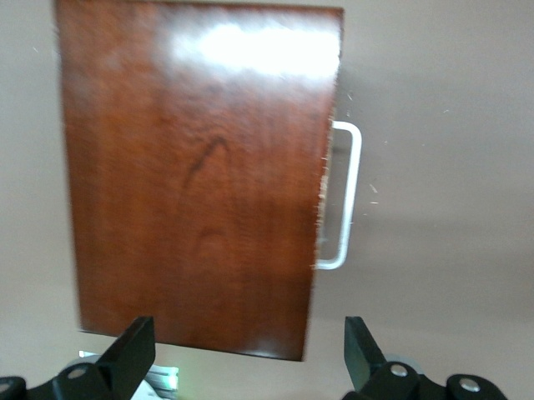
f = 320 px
Relative to where the hand is now, is the box near (197, 175) left or right?
a: left
b: right
Answer: a: left
Question for the scene: gripper goes 8 cm ahead in its facing direction — is the box near (197, 175) still beyond it?
a: Yes
b: No
Answer: a: Yes
How much should the hand move in the plane normal to the approach direction to point right at the handle near (349, 197)?
a: 10.1 cm to the right / 5.1 cm down
b: 10.1 cm to the left / 5.1 cm up
c: 10.1 cm to the right / 5.1 cm up
d: 10.1 cm to the left / 5.1 cm down
Answer: c: 10.1 cm to the right / 5.1 cm up
How far must the jaws travel forward to reach the level of the handle near (349, 197)?
a: 99.4 cm
b: 21.2 cm
c: 45.9 cm
Answer: b: 21.2 cm
